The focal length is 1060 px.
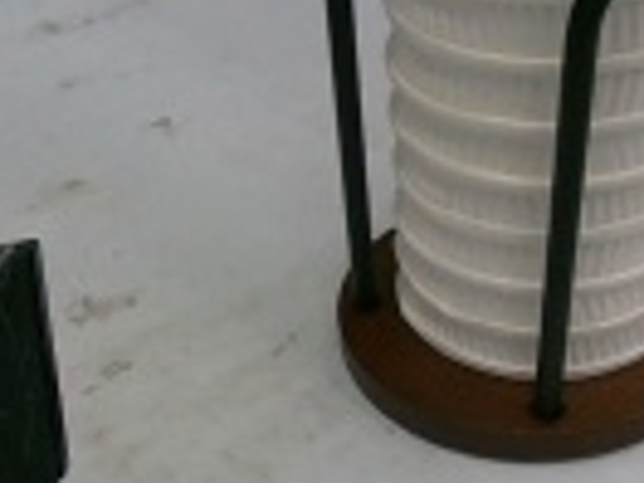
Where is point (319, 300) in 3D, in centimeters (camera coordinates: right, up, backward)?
(0.0, -1.8, -31.8)

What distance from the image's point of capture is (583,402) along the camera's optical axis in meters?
0.255

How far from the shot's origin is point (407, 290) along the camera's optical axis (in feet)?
0.925

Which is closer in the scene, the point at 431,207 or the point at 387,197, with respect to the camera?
the point at 431,207

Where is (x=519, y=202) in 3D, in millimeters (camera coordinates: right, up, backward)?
(44, 8, -236)

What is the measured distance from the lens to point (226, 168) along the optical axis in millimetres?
389

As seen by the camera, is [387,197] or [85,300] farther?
[387,197]

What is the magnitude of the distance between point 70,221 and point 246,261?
68 mm

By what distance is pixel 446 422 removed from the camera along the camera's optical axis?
0.847ft

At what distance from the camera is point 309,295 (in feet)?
1.054

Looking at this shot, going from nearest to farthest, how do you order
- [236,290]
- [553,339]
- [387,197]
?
[553,339] → [236,290] → [387,197]

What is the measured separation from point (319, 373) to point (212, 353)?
33mm

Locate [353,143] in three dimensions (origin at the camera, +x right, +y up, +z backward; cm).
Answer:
(0.8, 2.4, -26.7)

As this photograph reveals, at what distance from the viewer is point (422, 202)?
256 millimetres

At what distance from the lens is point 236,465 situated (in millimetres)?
264

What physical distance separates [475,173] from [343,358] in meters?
0.081

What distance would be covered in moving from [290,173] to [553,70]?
0.174m

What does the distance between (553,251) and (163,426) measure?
0.379 ft

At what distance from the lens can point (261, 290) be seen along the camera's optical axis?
325mm

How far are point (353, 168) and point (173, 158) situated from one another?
141 millimetres

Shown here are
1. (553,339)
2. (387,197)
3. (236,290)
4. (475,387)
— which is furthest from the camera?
(387,197)

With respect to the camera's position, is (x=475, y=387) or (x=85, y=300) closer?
(x=475, y=387)

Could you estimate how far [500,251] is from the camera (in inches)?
9.65
